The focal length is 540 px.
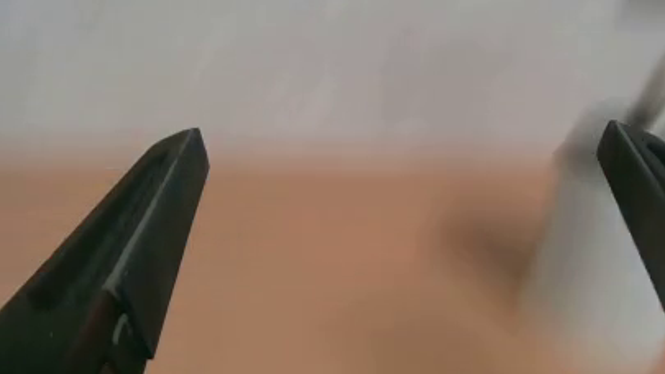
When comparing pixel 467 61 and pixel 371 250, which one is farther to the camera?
pixel 467 61

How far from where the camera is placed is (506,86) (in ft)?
3.221

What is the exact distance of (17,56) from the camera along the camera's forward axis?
85.0cm

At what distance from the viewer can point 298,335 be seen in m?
0.506

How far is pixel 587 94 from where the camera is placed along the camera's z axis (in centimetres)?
101.2

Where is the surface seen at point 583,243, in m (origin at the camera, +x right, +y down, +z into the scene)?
(0.240, 0.054, 0.499)

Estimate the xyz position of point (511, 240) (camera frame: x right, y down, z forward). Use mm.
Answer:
(236, 71, 695)

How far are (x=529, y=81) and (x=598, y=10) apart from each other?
17.3 cm

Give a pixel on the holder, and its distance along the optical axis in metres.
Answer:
(590, 274), 0.503 metres

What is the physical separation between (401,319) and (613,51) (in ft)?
2.460

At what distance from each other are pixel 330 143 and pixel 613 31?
0.569 meters

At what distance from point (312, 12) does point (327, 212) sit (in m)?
0.355

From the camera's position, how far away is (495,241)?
2.254 feet

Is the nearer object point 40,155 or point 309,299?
point 309,299

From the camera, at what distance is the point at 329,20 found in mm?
882

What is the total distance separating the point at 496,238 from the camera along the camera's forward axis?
2.285 ft

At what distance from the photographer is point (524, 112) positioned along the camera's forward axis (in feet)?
3.324

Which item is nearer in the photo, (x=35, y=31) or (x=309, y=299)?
(x=309, y=299)
